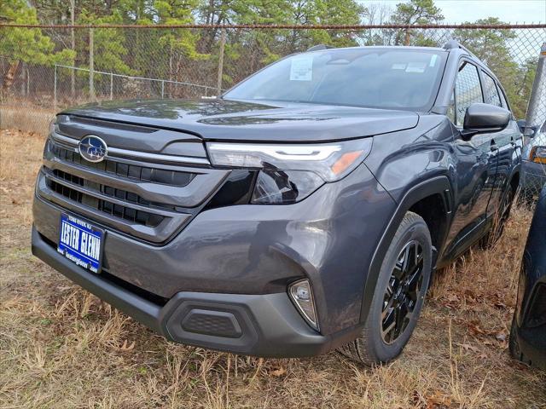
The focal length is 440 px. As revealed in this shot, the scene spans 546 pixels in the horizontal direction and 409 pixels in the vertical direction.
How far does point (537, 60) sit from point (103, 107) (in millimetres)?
6325

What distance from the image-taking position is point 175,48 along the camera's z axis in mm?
12867

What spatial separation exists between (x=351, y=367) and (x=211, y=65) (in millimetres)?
9968

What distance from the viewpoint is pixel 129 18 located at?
21.6 m

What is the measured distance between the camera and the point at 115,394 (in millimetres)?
1801

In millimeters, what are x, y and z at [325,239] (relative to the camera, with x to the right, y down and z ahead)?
(172, 116, 1462)

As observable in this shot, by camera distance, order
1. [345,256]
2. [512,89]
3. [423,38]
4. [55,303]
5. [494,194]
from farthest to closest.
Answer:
[512,89]
[423,38]
[494,194]
[55,303]
[345,256]

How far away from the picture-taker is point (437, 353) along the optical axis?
2273 mm

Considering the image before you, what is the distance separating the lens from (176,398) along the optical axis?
70.4 inches

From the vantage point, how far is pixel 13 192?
4734mm

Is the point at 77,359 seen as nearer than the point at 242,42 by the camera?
Yes

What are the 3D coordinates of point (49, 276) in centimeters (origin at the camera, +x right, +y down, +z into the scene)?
(-141, 45, 279)

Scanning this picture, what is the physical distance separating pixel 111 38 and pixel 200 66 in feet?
8.96

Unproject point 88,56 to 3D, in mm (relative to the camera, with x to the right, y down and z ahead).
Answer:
(-5479, -4390, 13195)

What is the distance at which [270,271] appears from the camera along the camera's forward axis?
1.44 m

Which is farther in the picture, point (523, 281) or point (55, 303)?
point (55, 303)

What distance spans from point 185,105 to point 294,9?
26862 millimetres

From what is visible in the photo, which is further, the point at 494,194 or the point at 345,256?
the point at 494,194

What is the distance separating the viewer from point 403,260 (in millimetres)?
2006

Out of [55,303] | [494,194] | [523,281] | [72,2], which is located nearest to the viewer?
[523,281]

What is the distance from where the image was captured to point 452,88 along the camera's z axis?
2492mm

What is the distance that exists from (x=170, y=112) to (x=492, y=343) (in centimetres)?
205

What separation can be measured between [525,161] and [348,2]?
89.5 feet
